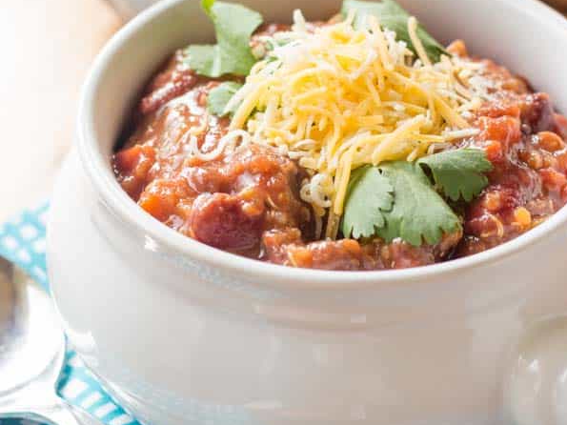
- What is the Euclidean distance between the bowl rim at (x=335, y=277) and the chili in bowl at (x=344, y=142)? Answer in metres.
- 0.046 metres
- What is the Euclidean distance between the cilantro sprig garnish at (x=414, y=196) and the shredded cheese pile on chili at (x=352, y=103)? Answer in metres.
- 0.028 metres
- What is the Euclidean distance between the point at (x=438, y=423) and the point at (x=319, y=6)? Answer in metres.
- 0.131 metres
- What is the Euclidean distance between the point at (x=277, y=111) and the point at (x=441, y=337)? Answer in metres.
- 0.069 metres
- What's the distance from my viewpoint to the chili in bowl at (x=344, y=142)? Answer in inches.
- 16.1 inches
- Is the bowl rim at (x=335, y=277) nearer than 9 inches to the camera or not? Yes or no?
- no
